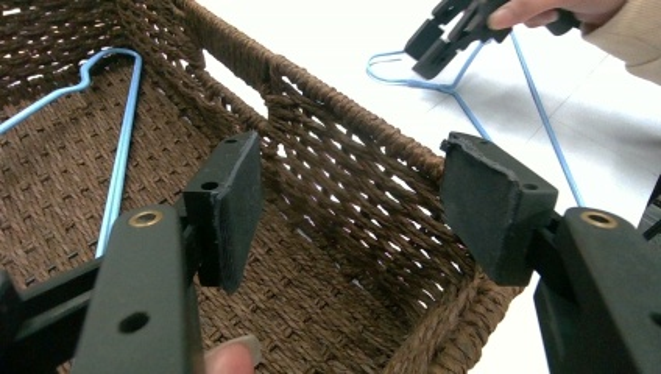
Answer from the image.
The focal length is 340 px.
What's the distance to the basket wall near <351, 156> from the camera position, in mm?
169 mm.
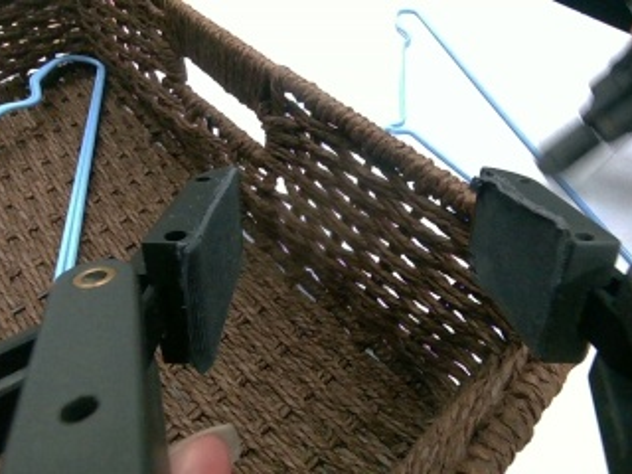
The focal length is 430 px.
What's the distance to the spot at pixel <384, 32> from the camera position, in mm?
447 mm.
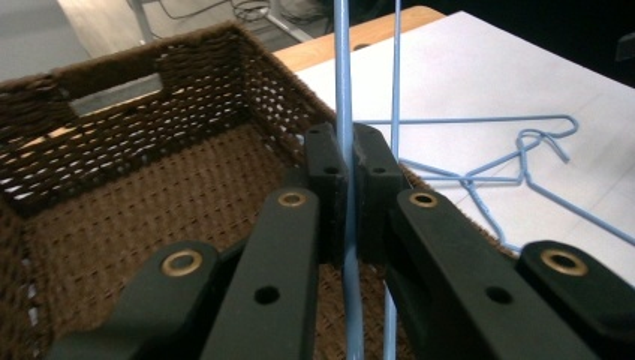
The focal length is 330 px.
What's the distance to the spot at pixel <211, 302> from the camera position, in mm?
60 mm.
